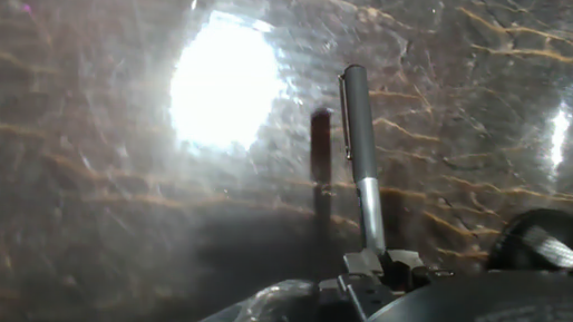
Question: Where along the depth axis is pixel <533, 52>, counting from the camera?
1) 68.3 centimeters 2) 19.1 centimeters 3) 10.1 centimeters 4) 36.1 centimeters
Answer: 4

Question: Looking at this photo, what's the depth of pixel <149, 286>?
1) 16.1 centimeters 2) 3.7 centimeters 3) 7.7 centimeters 4) 33.7 centimeters
Answer: 4

Question: depth of pixel <29, 276>
1) 70.4 centimeters 2) 32.8 centimeters
Answer: 2

Question: Compute the norm of the vector from pixel <262, 172> to pixel <533, 52>.
1) 53.5 centimeters 2) 33.8 centimeters 3) 21.3 centimeters 4) 84.9 centimeters
Answer: 3

Question: From the camera, how far is pixel <223, 31>?
1) 59.4 centimeters 2) 33.8 centimeters
Answer: 2

Question: How far does the camera sit from pixel <118, 9>?
1) 33.1 centimeters 2) 49.9 centimeters
Answer: 1

